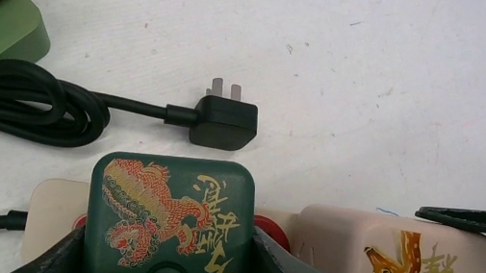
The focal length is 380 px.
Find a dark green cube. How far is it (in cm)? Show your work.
Pixel: (169, 230)
Edges: (84, 236), (250, 245)
Size in pixels = sqrt((250 - 84)^2 + (245 - 236)^2) = 166 px
True size: about 5.5 cm
Distance = focal length * true size / size in pixels = 380 * 5.5 / 166 = 12.6 cm
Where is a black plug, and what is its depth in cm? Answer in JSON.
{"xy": [225, 124], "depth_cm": 20.9}
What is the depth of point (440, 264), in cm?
12.9
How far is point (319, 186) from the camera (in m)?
0.25
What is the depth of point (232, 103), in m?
0.21
